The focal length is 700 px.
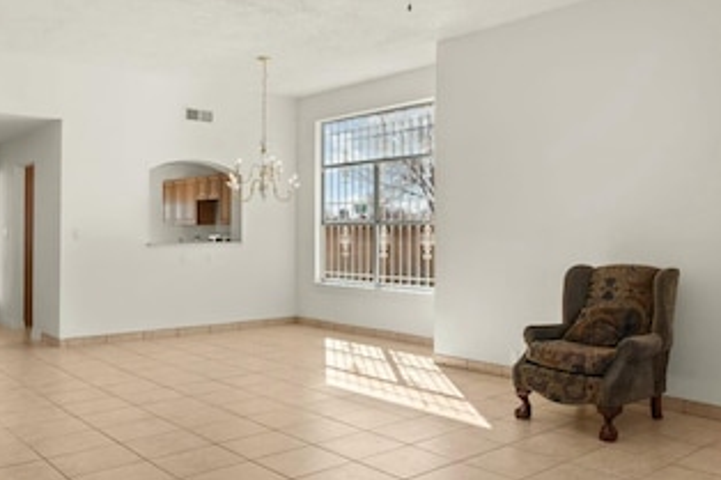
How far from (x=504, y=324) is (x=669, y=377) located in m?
1.48

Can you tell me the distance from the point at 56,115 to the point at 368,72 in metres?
3.19

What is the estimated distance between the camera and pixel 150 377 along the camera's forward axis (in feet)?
19.8

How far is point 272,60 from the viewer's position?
280 inches

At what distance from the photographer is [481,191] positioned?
5889 millimetres

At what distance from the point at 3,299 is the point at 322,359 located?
5.35 meters

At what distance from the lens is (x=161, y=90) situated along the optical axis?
8.07 m

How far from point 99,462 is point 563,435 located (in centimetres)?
257

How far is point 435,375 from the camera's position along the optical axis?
19.2 ft

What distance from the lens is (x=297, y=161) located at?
9.04m

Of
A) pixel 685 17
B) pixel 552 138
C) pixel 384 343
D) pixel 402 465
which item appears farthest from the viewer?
pixel 384 343

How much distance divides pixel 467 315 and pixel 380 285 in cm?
203

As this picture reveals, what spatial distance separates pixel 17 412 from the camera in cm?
503

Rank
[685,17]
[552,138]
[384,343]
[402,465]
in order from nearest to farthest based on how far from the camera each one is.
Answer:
[402,465], [685,17], [552,138], [384,343]

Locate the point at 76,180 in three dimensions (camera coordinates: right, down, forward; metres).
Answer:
(-2.91, -0.63, 7.65)

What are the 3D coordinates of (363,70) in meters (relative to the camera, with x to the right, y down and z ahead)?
(0.06, -1.80, 7.43)

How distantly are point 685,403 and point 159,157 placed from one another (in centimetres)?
604

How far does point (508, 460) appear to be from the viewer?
12.0 feet

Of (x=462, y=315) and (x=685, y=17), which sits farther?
(x=462, y=315)

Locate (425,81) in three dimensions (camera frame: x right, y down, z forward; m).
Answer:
(0.70, -1.65, 7.21)

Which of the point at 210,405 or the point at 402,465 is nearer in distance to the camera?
the point at 402,465

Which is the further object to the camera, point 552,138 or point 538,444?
point 552,138

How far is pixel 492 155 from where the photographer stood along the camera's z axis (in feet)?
19.0
